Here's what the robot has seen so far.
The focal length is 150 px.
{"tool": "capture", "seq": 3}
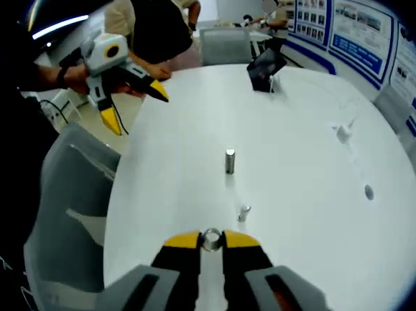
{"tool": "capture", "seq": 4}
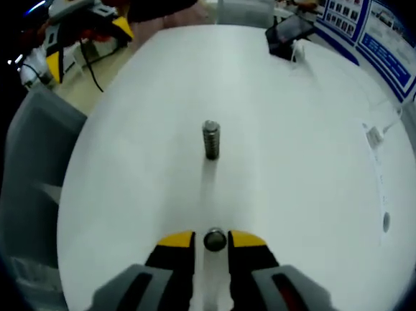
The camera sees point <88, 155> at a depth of 18.7 centimeters.
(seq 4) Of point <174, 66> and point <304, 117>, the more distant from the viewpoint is point <174, 66>.
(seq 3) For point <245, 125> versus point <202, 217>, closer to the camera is point <202, 217>.
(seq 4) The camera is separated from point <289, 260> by 11.6 centimeters.
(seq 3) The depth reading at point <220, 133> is 34.2 centimeters.
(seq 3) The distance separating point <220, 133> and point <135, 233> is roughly 27.5 centimeters.
